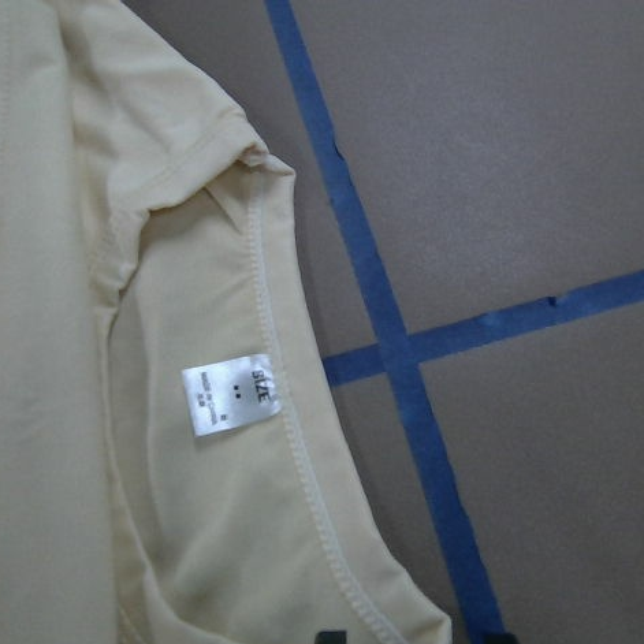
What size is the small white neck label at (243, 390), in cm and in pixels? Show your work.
Physical span: about 2.6 cm
Endpoints: (187, 404), (274, 383)
Span in the image = sqrt((274 - 187)^2 + (404 - 383)^2) = 89 px
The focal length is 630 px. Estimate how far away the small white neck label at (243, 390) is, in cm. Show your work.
Depth = focal length * physical span / span in the image = 630 * 2.6 / 89 = 18.4 cm
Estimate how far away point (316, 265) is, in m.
0.209
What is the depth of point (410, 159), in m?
0.224
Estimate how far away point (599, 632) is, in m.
0.159
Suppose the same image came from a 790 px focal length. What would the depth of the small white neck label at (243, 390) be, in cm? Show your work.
Depth = focal length * physical span / span in the image = 790 * 2.6 / 89 = 23.1 cm
